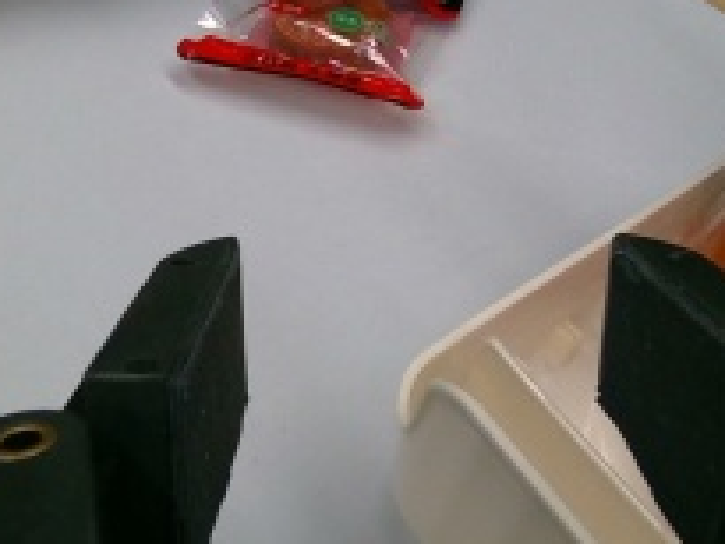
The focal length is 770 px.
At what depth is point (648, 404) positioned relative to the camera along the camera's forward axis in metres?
0.09

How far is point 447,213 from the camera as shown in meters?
0.32

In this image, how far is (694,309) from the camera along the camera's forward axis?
81mm

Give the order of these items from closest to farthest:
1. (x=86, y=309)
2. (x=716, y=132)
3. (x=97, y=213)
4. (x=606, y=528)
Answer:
(x=606, y=528), (x=86, y=309), (x=97, y=213), (x=716, y=132)

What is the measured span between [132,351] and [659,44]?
0.40 meters

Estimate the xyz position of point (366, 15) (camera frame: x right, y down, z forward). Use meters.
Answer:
(0.002, -0.123, 0.364)

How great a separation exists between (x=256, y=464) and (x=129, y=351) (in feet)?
0.57

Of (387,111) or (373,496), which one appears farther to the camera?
(387,111)

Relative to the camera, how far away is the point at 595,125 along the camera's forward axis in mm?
360

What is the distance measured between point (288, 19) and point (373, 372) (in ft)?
0.59

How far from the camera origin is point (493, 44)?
39.3cm

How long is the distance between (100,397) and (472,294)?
229 mm

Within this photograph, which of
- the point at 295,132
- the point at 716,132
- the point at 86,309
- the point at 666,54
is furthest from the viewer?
the point at 666,54

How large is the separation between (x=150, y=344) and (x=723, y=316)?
0.191 feet

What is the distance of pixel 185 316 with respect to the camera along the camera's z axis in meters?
0.08

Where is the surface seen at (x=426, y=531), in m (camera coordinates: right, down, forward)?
(0.017, 0.070, 0.209)

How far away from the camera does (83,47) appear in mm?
358

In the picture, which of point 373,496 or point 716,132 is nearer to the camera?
point 373,496

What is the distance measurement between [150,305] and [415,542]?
6.67 inches

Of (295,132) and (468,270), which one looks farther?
(295,132)

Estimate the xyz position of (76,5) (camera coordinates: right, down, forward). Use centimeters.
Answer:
(-14.4, -13.4, 37.8)

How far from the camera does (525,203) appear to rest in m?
0.32

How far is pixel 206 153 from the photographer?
323mm
